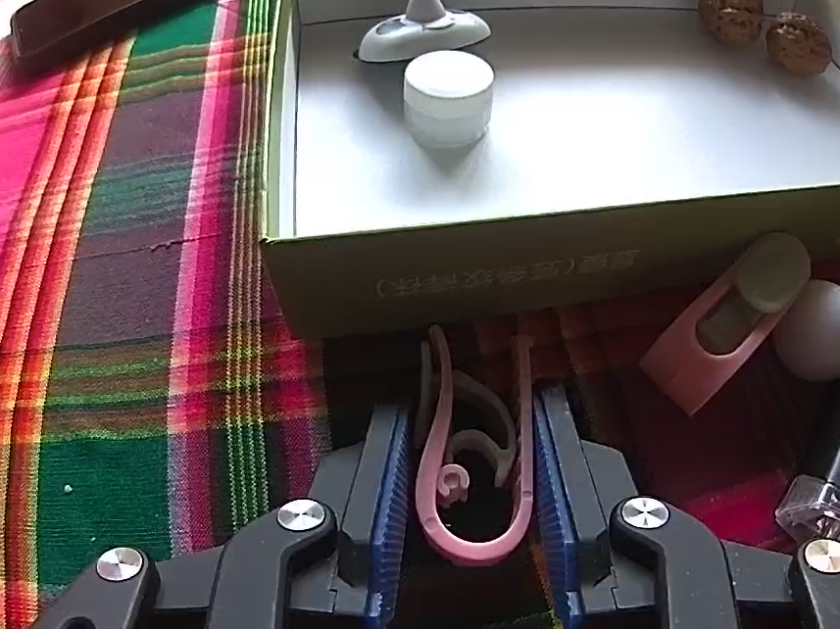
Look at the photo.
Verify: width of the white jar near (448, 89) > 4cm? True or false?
False.
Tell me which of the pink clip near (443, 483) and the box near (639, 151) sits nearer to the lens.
The pink clip.
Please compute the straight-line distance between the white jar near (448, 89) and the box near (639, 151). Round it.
Approx. 6cm.
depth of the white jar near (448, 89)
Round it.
Approx. 17cm.
